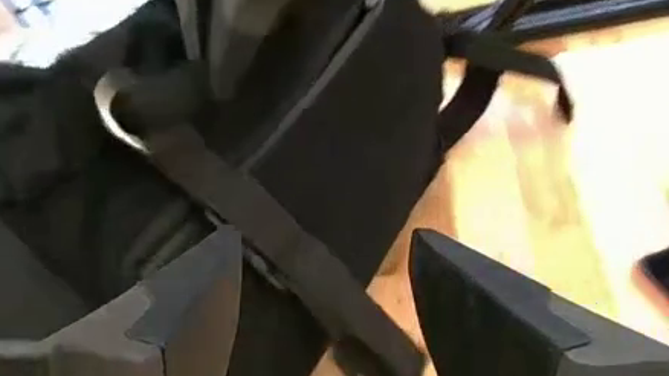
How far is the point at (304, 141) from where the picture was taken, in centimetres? Estimated at 26 centimetres.
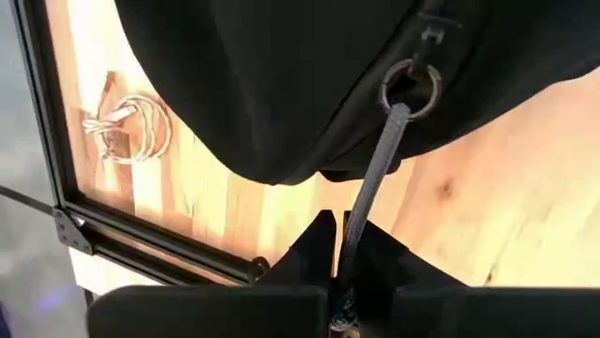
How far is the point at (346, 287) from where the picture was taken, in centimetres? Estimated at 8 centimetres.
